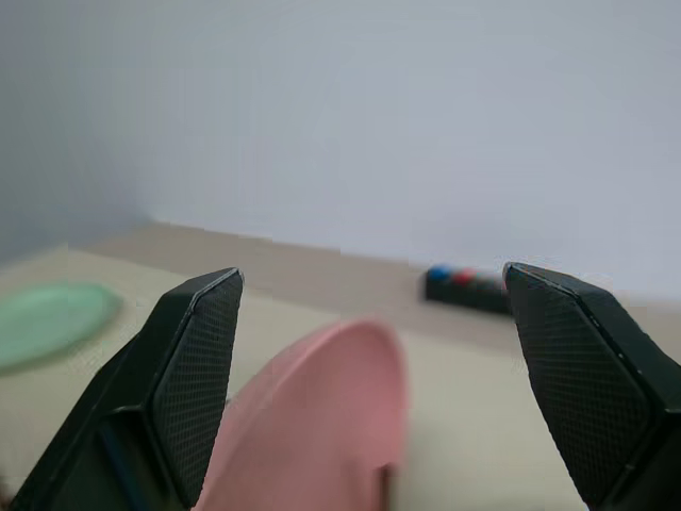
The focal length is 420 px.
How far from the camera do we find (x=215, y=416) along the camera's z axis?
0.081 metres

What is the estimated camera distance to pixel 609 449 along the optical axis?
0.064m

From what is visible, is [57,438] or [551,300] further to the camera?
[551,300]

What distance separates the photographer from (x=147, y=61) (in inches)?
31.34

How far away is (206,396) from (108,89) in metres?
0.961

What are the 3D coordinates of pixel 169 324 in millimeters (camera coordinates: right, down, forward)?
(-26, 11, 67)

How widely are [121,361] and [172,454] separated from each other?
16 mm

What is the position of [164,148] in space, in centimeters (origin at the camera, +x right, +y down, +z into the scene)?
(-34.2, -21.3, 84.0)

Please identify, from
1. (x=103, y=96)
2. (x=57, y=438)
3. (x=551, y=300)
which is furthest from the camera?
(x=103, y=96)

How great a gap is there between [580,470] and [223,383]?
0.222 feet

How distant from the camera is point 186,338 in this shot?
6.7 cm

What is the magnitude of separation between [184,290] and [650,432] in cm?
7.5

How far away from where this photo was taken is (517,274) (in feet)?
0.312

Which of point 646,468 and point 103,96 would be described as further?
point 103,96

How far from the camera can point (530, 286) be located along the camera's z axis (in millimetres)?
88

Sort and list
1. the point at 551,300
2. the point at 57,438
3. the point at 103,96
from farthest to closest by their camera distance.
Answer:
the point at 103,96
the point at 551,300
the point at 57,438

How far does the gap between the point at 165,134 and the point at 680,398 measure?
900 mm

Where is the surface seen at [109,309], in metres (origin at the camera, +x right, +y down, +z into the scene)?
(-0.319, 0.077, 0.590)

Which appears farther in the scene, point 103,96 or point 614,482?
point 103,96

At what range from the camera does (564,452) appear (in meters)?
0.076

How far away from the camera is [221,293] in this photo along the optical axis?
3.31 inches

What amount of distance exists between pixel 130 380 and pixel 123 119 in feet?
3.097

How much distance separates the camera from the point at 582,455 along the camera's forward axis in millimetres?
71
